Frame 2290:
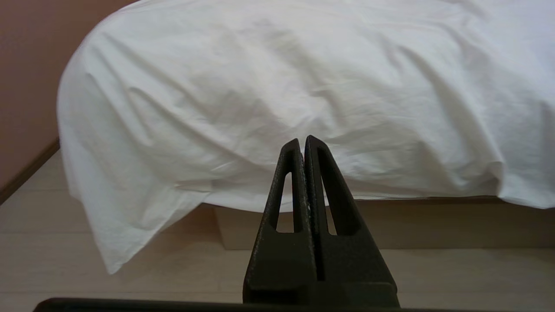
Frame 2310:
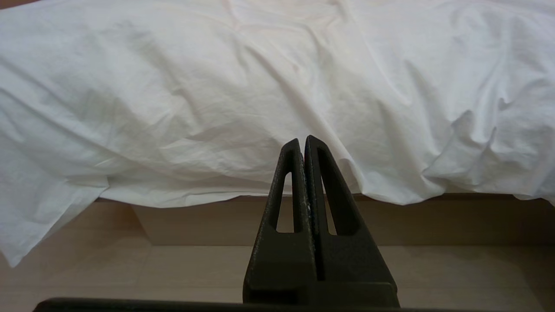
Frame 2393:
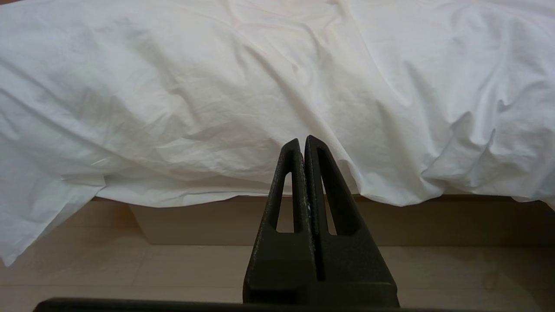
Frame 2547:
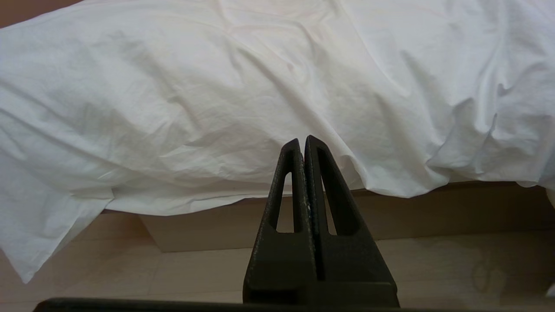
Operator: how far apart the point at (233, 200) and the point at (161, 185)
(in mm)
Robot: 153 millimetres
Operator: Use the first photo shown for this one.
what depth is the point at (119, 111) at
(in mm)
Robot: 439 millimetres
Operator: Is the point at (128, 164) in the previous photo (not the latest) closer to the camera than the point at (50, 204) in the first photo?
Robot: Yep
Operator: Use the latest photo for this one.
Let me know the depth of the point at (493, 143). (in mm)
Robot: 436 millimetres
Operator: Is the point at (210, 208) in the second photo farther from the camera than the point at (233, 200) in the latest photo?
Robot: Yep
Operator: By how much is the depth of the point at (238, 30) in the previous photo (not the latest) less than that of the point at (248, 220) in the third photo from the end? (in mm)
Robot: 330 millimetres
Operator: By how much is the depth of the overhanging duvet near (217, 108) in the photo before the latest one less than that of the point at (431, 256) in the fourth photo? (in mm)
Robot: 347 millimetres
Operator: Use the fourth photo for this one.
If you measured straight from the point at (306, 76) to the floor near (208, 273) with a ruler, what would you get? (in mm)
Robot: 643 millimetres
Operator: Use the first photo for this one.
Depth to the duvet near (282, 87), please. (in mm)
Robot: 440 millimetres
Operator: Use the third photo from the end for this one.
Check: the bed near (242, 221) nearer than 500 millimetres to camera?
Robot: Nope
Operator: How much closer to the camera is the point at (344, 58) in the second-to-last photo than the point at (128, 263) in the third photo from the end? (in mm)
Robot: 401 millimetres
